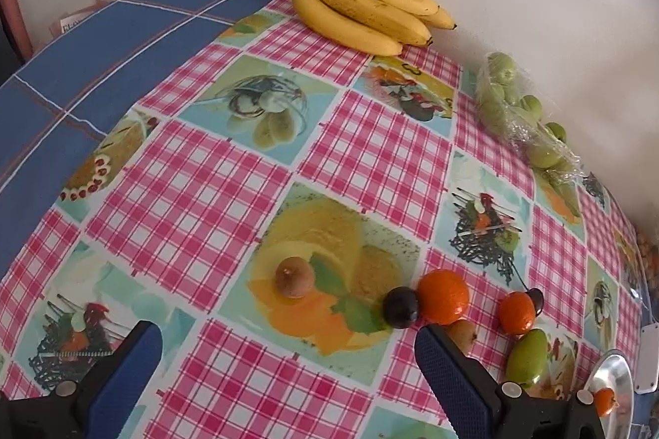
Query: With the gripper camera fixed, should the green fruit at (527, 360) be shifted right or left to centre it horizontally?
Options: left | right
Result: left
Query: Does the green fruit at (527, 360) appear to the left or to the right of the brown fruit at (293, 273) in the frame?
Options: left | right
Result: right
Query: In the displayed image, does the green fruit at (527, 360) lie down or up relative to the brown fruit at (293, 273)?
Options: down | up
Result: down
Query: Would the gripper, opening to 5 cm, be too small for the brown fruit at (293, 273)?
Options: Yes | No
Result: No
